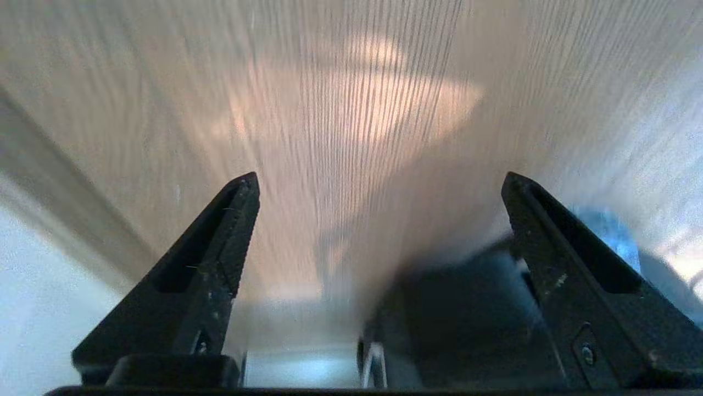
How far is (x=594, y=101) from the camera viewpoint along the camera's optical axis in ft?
1.159

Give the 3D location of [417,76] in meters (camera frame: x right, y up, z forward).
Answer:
(0.059, 0.115, 0.315)

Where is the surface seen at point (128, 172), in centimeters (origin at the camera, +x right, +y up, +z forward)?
(-23.7, 3.6, 37.9)

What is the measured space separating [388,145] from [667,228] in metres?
0.529

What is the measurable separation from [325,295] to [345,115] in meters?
0.448

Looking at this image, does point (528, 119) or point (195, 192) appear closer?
point (528, 119)

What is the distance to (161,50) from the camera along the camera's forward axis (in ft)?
0.902

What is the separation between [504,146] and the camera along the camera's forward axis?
397 mm

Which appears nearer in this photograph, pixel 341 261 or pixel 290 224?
pixel 290 224

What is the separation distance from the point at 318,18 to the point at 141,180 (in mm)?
264

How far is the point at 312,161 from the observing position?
15.52 inches

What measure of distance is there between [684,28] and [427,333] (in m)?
0.400

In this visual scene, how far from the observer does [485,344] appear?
0.399 m

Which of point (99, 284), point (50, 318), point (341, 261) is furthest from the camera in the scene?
point (341, 261)

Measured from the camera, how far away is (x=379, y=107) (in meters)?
0.341

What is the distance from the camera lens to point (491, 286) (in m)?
0.463

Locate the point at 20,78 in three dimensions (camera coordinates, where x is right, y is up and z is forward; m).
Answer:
(-0.262, 0.101, 0.282)

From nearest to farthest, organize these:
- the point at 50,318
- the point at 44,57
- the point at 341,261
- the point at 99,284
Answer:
the point at 44,57
the point at 50,318
the point at 99,284
the point at 341,261

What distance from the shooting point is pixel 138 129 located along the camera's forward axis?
0.334 m

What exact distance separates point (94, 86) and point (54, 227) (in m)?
0.154

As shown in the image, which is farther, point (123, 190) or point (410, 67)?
point (123, 190)

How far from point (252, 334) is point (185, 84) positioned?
2.273 feet

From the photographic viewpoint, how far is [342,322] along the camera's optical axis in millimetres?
847
